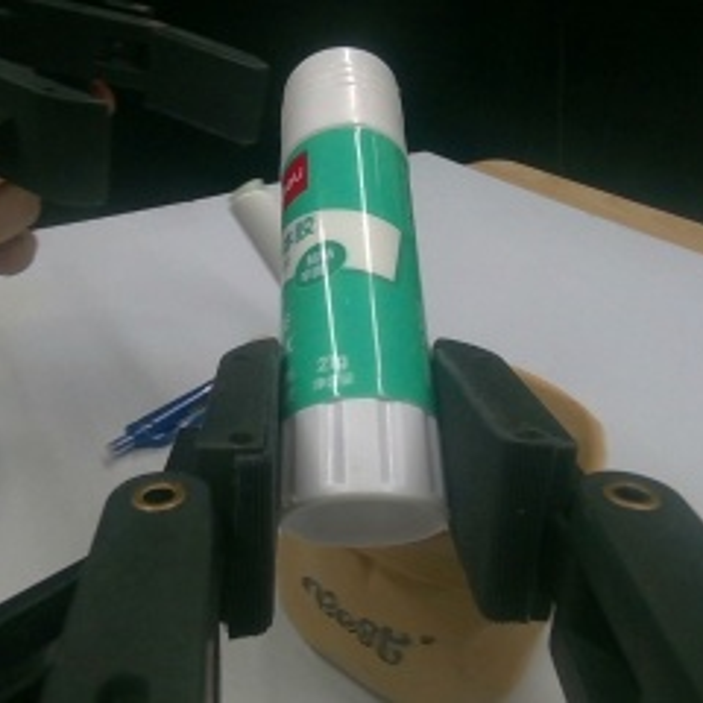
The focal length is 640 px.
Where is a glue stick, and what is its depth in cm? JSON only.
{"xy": [361, 475], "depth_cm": 8.3}
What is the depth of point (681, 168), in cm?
138.4
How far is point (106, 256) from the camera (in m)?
0.439
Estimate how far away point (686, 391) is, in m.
0.294
